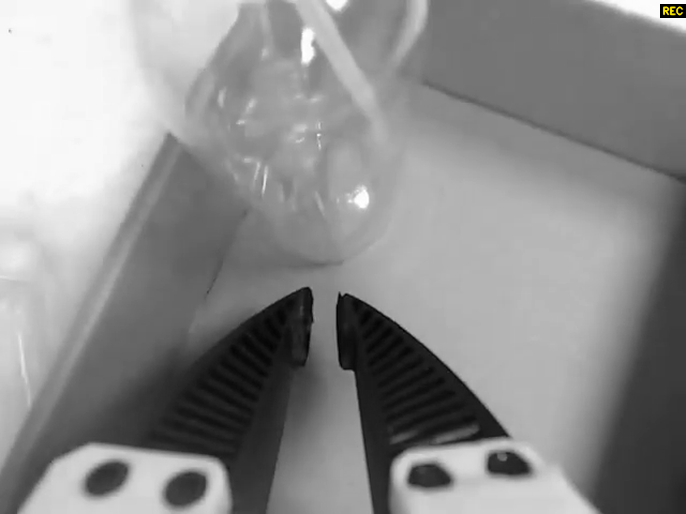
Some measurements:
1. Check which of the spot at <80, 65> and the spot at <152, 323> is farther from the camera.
the spot at <80, 65>
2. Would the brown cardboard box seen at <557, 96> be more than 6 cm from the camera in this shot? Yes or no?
yes
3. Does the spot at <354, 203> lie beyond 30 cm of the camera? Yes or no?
no
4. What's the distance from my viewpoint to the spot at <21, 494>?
8.9 cm
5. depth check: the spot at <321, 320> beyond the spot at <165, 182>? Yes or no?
yes
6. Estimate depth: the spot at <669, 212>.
15.4 cm
